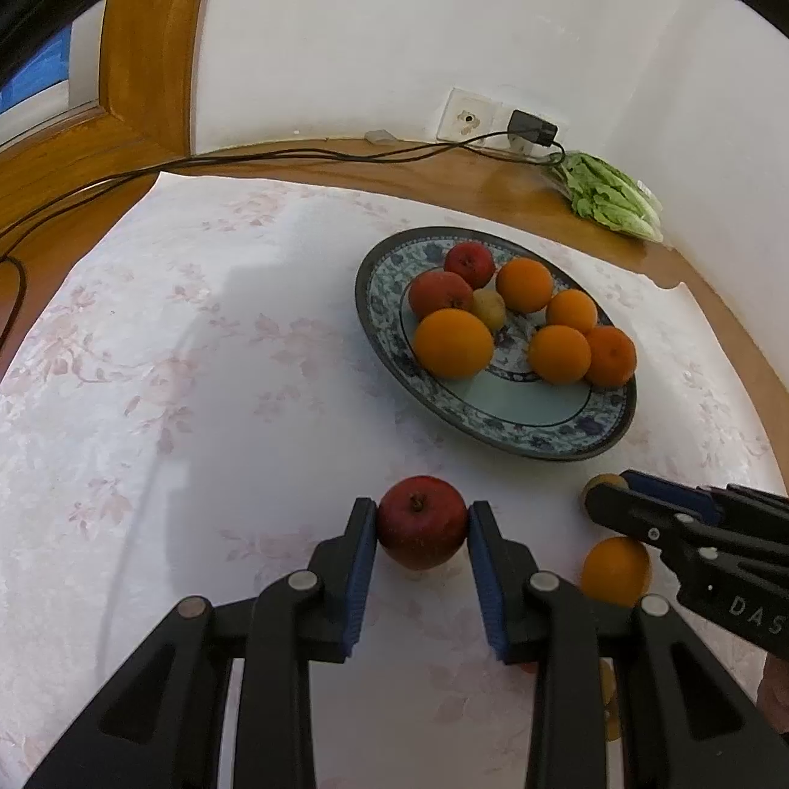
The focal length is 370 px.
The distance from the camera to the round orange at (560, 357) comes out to 181 millimetres.
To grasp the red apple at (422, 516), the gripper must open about 29 millimetres.
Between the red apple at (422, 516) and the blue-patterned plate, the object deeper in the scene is the blue-patterned plate.
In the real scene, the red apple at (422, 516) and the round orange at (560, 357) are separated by 118 millimetres, point to point.
